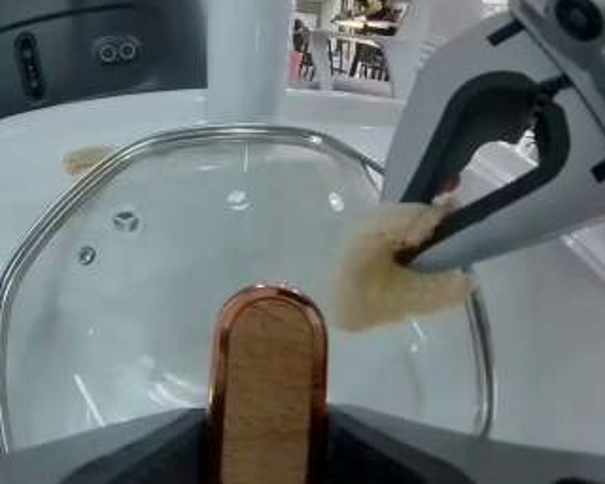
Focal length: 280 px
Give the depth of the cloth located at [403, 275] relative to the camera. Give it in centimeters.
13.4 cm

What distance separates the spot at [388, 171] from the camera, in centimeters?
13.3 cm

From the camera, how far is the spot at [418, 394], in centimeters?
22.6 cm

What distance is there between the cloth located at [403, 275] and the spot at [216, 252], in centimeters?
14.0 cm

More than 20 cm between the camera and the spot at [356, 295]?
no

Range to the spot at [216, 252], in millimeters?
213 mm

